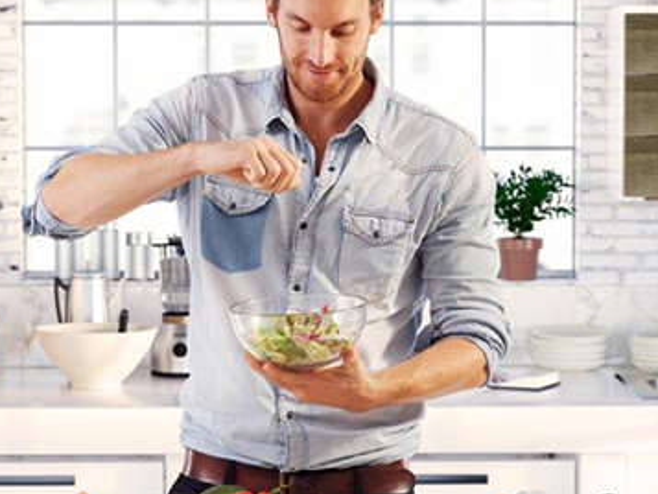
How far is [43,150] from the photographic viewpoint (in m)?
6.14

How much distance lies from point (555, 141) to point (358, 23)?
10.4 ft

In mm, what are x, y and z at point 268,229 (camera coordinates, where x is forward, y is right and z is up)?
(3308, -124, 36)

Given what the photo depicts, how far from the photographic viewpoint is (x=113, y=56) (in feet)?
20.1

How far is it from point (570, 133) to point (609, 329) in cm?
76

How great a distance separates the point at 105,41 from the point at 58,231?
10.1ft

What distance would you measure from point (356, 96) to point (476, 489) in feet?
6.43

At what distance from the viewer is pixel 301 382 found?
110 inches

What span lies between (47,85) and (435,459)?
7.10 feet

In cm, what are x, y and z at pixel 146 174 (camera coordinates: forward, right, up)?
(294, -33, 13)

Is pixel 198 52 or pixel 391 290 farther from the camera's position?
pixel 198 52

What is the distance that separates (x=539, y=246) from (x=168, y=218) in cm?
140

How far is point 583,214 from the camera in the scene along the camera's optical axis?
603cm

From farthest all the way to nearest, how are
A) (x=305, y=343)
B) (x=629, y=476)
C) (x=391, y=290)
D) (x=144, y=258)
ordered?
(x=144, y=258), (x=629, y=476), (x=391, y=290), (x=305, y=343)

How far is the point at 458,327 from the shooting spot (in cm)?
323

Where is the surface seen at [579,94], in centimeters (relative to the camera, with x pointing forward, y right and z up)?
(601, 93, 56)

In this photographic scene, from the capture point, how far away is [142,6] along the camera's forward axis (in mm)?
6139

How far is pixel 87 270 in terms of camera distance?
19.6ft

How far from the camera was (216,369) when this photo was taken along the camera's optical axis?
3.31 metres

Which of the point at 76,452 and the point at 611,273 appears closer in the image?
the point at 76,452

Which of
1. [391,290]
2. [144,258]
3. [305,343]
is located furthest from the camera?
[144,258]

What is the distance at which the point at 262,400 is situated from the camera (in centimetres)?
327

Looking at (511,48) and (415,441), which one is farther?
(511,48)
